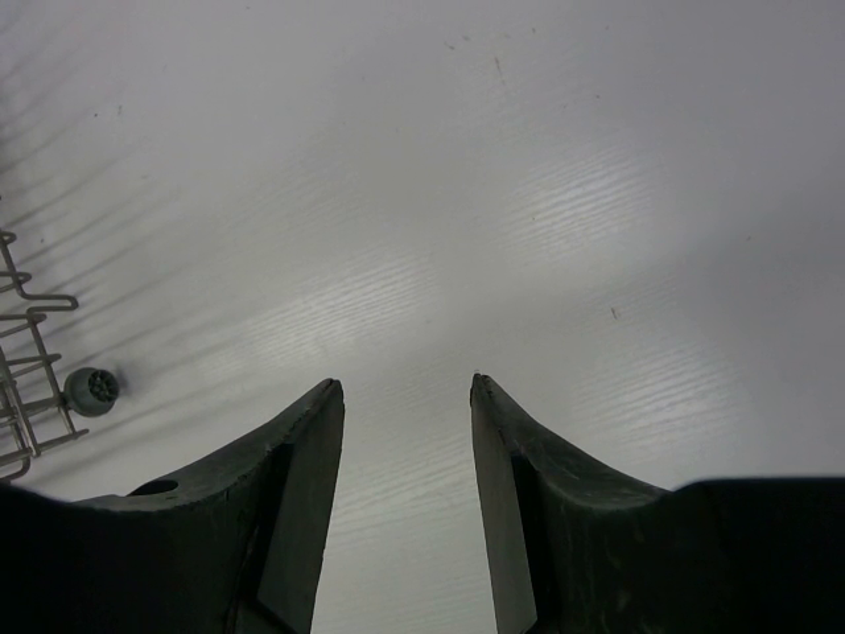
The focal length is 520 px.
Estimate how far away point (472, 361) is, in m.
0.337
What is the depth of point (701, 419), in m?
0.313
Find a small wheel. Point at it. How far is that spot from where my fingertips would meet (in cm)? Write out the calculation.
Where the fingertips would meet: pixel (406, 388), depth ≈ 14.9 cm
Small wheel: pixel (93, 390), depth ≈ 35.4 cm
Ahead = object depth - fingertip depth = 35.4 - 14.9 = 20.5 cm
Right of the fingertips ≈ -22.2 cm
Down from the fingertips ≈ 2.8 cm
Straight-line distance = √(ahead² + right² + down²) = √(20.5² + (-22.2)² + 2.8²) = 30.3 cm
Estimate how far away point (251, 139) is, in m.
0.351
